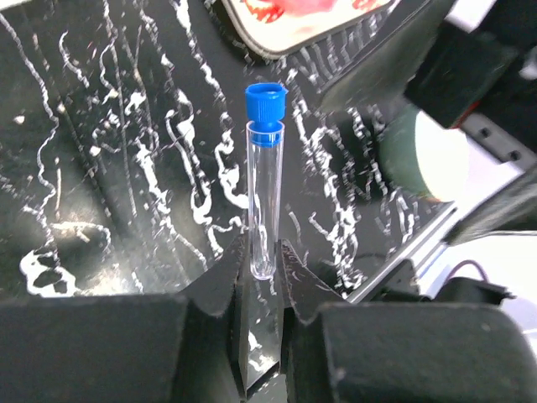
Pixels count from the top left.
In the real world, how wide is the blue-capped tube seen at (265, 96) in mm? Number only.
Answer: 12
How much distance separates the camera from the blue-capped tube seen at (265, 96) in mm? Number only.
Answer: 100
